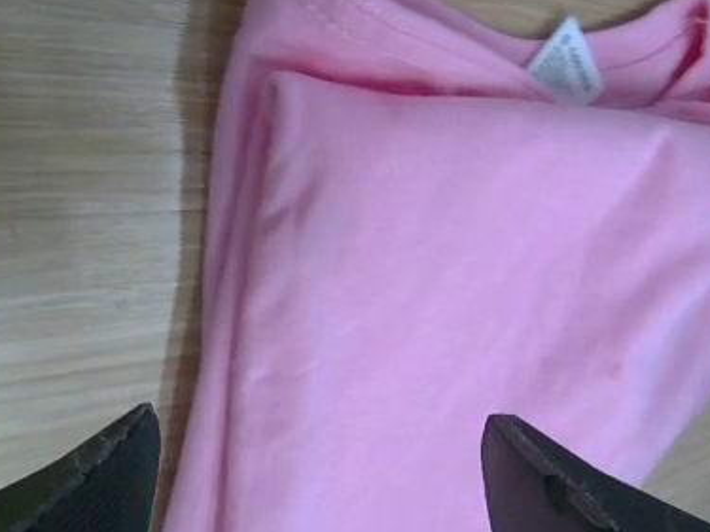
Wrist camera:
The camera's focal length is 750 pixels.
Hey, can you tell me whether the gripper is to the left of the pink cloth at pixel [443, 247]?
=> Yes
Assuming the fingertips can cover 3 in in a straight line, is the white tag close enough for them to reach?
=> No
Down or up in the picture: which way must the white tag go to end up at the pink cloth at pixel [443, 247]?
=> Down
